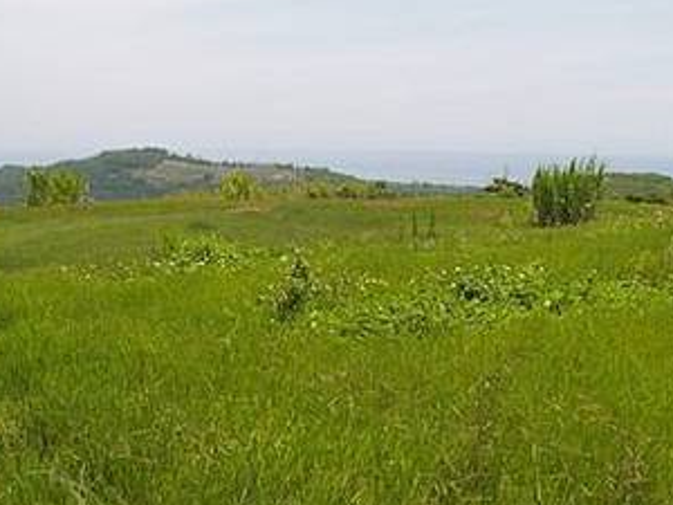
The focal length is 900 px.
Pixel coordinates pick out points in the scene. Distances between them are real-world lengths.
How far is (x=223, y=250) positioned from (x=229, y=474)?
35.8ft

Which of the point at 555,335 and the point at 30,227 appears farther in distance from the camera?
the point at 30,227

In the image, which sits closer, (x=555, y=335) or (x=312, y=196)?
(x=555, y=335)

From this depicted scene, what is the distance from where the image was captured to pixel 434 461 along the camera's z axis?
528cm

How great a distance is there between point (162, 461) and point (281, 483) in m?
0.89

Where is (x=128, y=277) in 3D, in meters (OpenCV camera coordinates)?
(-3.13, 0.39, 13.65)

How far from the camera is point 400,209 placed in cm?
3580

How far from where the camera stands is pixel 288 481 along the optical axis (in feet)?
16.6

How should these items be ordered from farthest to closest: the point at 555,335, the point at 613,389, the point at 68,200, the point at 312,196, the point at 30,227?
the point at 68,200 > the point at 312,196 > the point at 30,227 > the point at 555,335 > the point at 613,389

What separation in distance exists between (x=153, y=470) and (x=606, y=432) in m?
2.92

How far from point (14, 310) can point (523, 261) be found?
24.3 feet

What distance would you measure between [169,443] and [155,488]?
554mm

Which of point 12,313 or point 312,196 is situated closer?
point 12,313

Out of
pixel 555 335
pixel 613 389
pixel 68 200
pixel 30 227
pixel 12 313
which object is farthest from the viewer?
pixel 68 200

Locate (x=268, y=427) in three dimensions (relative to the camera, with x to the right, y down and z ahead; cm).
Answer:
(-45, 117, 593)

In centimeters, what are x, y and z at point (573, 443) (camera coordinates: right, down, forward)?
(150, 121, 561)

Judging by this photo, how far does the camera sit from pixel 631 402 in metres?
6.42

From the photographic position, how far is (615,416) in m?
6.19

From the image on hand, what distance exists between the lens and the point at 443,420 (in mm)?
6129

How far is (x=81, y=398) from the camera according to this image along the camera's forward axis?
6.92 m

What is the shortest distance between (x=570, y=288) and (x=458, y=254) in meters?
4.22

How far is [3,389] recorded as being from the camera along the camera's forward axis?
7618 mm

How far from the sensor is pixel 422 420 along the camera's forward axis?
6155 millimetres
